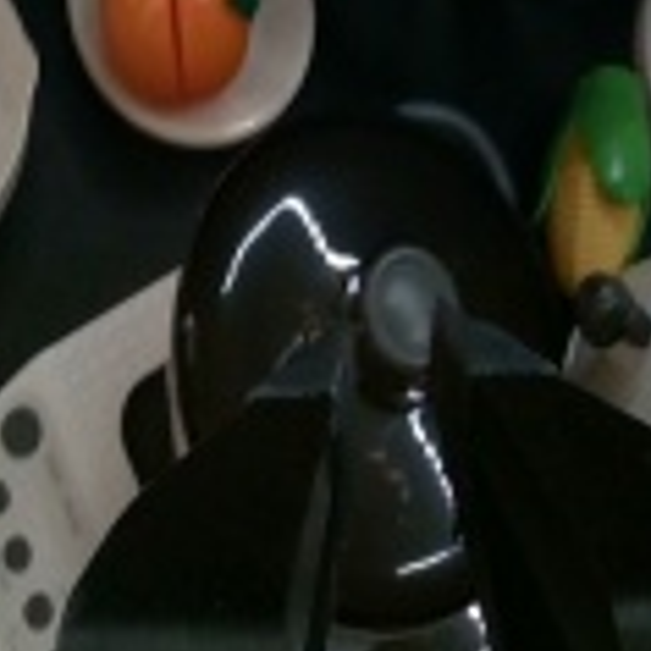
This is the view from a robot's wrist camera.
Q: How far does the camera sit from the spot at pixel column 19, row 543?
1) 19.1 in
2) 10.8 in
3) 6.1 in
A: 2
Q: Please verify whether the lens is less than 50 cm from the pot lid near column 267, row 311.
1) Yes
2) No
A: 1
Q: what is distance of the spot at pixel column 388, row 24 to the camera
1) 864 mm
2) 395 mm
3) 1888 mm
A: 2
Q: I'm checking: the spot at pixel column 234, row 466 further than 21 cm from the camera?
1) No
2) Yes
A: 1
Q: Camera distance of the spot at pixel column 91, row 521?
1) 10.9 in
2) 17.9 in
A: 1
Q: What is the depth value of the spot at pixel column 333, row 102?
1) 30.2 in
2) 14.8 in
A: 2
